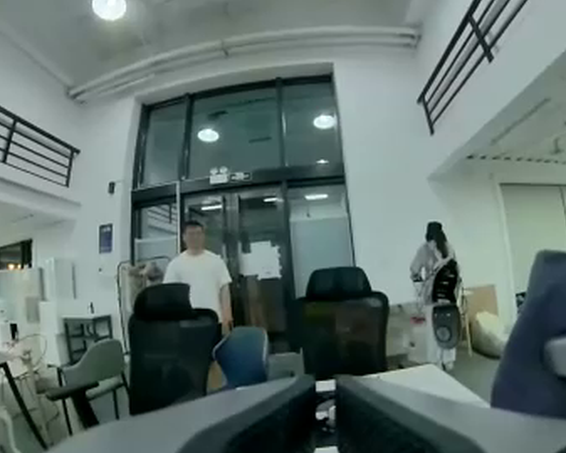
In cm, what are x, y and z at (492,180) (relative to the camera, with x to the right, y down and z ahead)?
(324.3, -81.9, 316.3)

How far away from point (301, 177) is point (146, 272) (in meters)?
2.61

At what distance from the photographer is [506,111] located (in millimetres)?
1711

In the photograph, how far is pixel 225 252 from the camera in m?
3.78

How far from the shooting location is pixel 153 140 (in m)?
4.44

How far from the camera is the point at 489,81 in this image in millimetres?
1831

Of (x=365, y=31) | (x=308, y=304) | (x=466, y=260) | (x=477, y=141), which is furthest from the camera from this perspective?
(x=365, y=31)

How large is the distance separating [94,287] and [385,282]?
4.48 m

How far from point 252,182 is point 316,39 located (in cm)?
258.3

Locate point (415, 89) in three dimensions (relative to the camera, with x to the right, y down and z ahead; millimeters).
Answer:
(2099, -2336, 3615)

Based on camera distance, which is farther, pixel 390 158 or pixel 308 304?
pixel 390 158

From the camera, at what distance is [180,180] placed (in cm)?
410.0

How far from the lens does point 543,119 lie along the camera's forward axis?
1.94 meters

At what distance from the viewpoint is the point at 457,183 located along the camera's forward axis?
3242 millimetres

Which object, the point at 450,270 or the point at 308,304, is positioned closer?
the point at 308,304

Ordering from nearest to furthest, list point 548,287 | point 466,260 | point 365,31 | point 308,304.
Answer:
point 548,287 → point 308,304 → point 466,260 → point 365,31

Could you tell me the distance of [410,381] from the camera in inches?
24.61

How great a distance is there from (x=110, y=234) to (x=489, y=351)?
558.0cm

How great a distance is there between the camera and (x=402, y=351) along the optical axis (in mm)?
2668

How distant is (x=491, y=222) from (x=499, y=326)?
158.0cm

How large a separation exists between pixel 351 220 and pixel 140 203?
11.391 feet

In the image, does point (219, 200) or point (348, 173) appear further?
point (219, 200)

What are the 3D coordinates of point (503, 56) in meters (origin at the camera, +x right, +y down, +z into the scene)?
(1.919, -1.660, 1.594)
